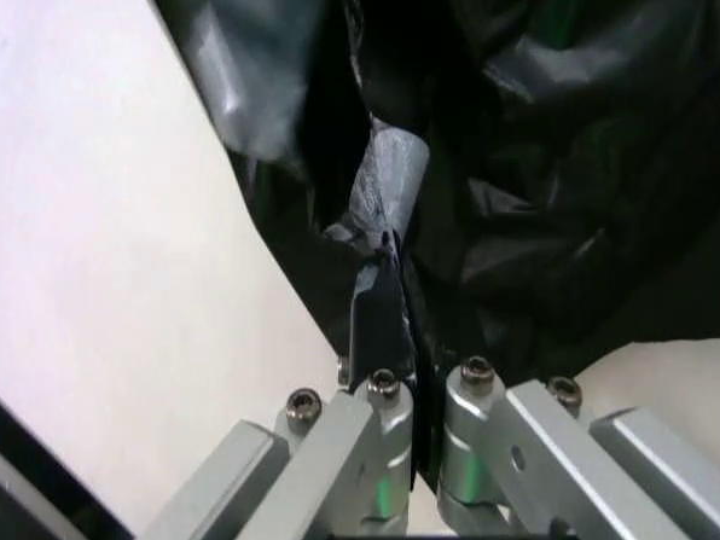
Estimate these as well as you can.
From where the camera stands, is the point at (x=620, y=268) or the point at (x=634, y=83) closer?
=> the point at (x=634, y=83)
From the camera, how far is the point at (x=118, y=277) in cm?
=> about 44.9 cm
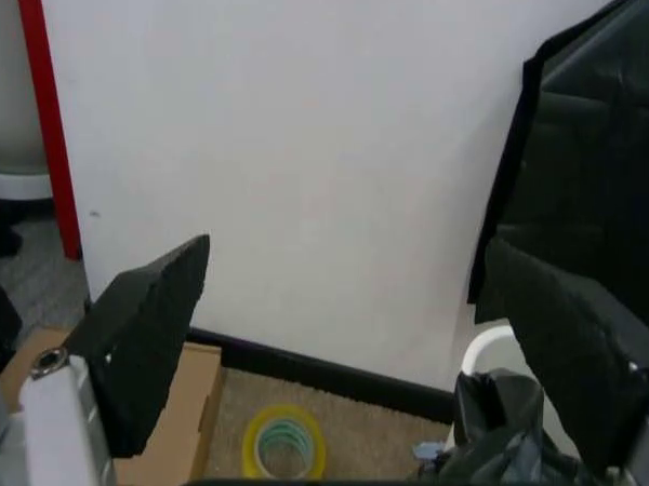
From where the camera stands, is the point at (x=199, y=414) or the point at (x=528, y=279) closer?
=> the point at (x=528, y=279)
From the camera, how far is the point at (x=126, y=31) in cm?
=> about 45.2 cm
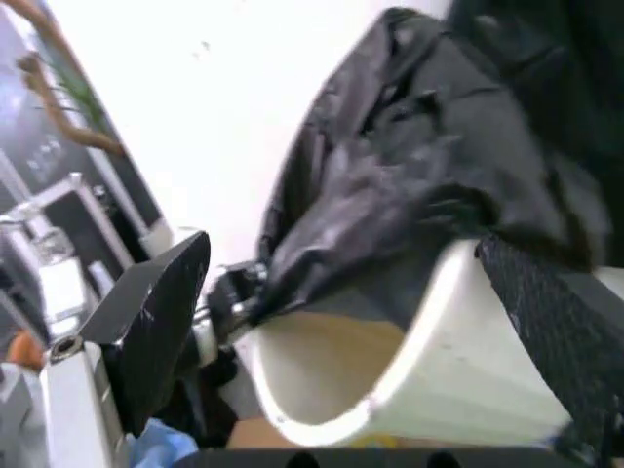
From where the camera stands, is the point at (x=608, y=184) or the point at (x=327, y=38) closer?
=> the point at (x=608, y=184)
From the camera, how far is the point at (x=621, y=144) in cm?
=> about 34.4 cm
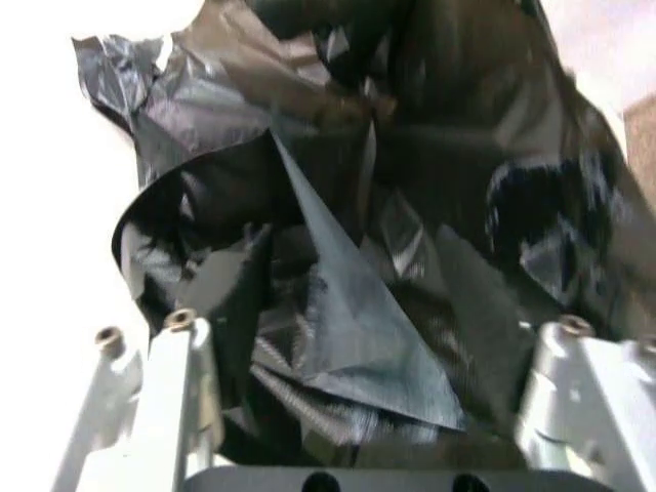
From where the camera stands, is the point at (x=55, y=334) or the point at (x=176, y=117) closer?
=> the point at (x=176, y=117)
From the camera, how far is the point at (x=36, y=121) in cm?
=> about 23.4 cm
